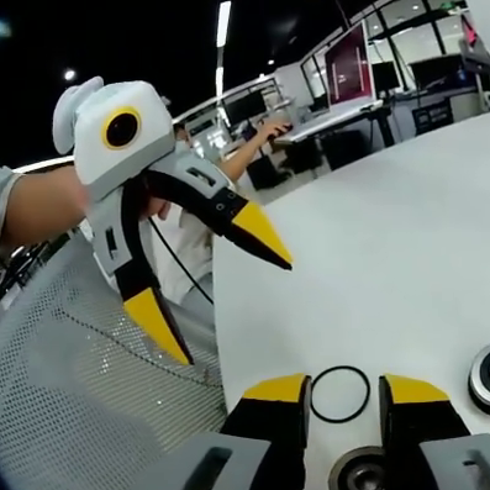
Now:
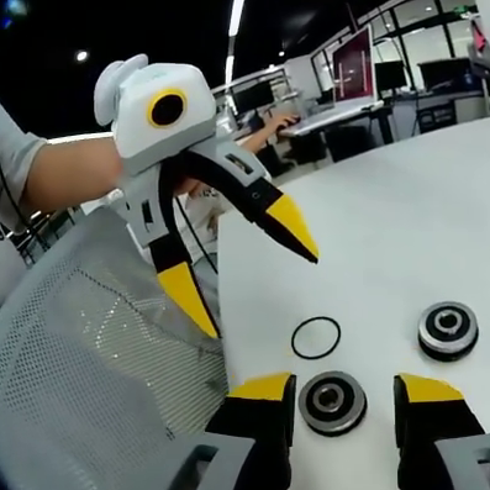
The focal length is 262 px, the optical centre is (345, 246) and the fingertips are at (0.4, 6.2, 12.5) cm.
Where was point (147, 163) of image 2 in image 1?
[109, 187]
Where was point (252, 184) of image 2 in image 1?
[215, 195]
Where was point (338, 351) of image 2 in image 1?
[370, 411]
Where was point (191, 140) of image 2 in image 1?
[151, 158]
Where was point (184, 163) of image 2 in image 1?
[146, 183]
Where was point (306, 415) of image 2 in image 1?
out of view
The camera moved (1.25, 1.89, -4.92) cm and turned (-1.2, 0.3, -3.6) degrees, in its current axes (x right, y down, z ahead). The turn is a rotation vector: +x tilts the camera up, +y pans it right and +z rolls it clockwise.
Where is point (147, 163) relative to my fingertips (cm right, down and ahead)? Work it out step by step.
Same point in image 1: (109, 187)
Lens distortion: too large to triangulate
Depth by eye ≈ 13.4 cm
Right of the camera ≈ -13.5 cm
Down from the camera ≈ -5.6 cm
From the fingertips = (right, down, depth) − fingertips = (-13.5, -5.6, 13.4) − (0.4, 6.2, 12.5) = (-13.9, -11.8, 0.9) cm
Is that point where the fingertips would close? no
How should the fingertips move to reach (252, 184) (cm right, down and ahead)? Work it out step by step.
Same point in image 1: (215, 195)
Lens distortion: too large to triangulate
Depth by eye ≈ 16.7 cm
Right of the camera ≈ -6.3 cm
Down from the camera ≈ -4.2 cm
From the fingertips = (right, down, depth) − fingertips = (-6.3, -4.2, 16.7) − (0.4, 6.2, 12.5) = (-6.7, -10.4, 4.2) cm
Is that point where the fingertips would close? no
